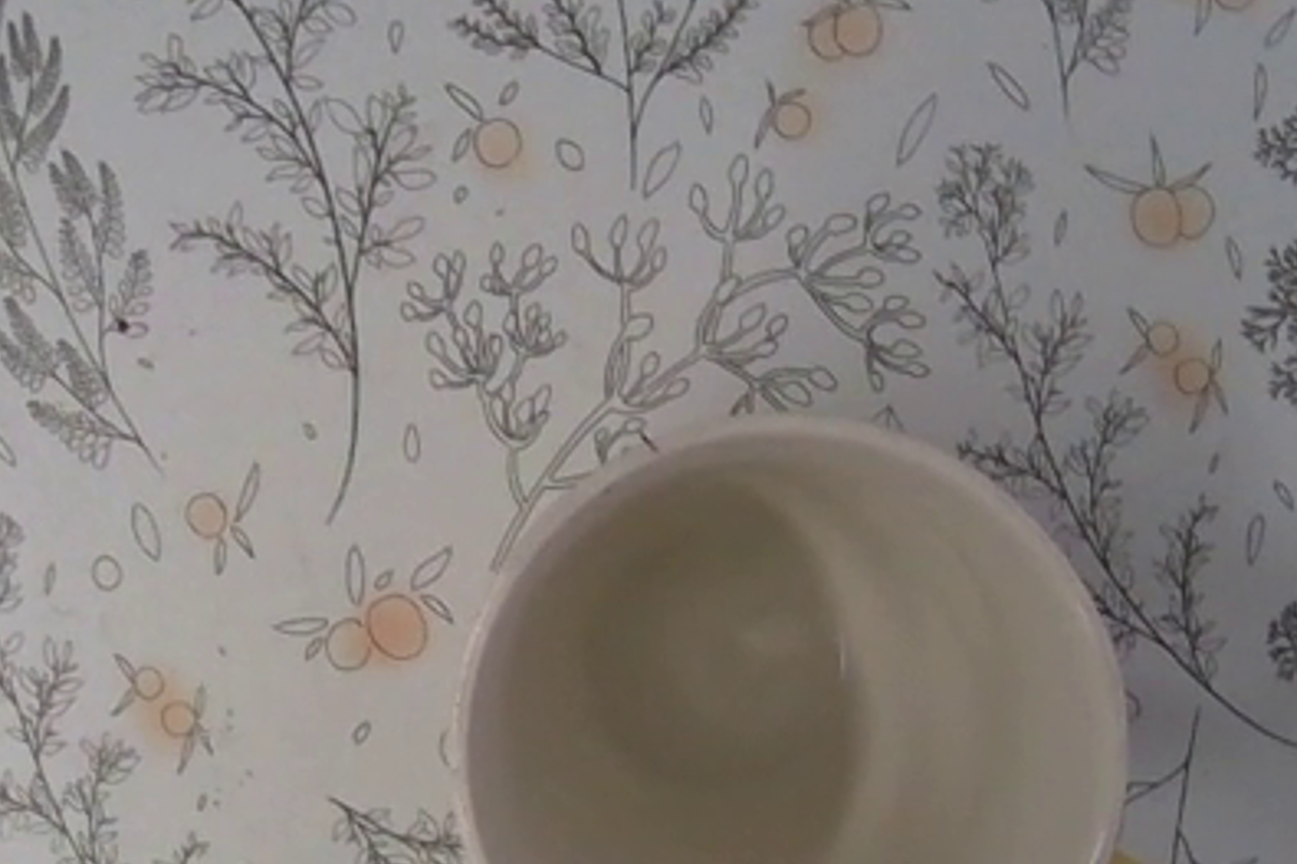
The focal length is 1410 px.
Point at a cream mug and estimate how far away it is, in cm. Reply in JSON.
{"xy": [789, 707], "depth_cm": 26.8}
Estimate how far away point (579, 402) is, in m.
0.268
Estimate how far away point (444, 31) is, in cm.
26.5
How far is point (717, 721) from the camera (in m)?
0.268
